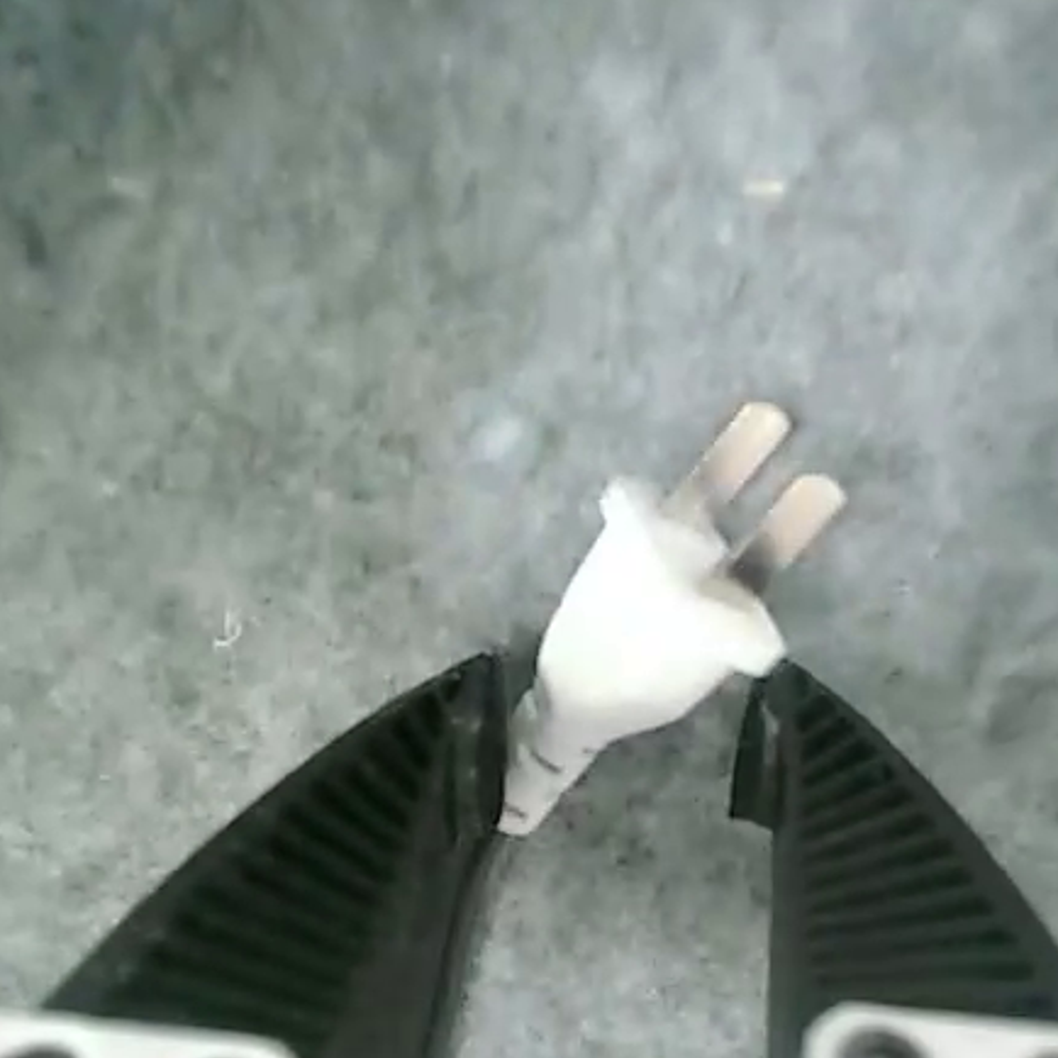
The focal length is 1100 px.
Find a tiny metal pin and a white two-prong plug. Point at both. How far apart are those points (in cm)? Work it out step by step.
Tiny metal pin: pixel (808, 505), depth ≈ 12.1 cm
White two-prong plug: pixel (661, 615), depth ≈ 11.1 cm
Offset in the image plane ≈ 2.0 cm
Depth offset = 12.1 - 11.1 = 1.0 cm
Straight-line distance = √(offset in the image plane² + depth offset²) = √(2.0² + 1.0²) = 2.2 cm
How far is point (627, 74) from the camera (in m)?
0.108
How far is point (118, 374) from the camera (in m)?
0.114
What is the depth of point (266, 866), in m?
0.092
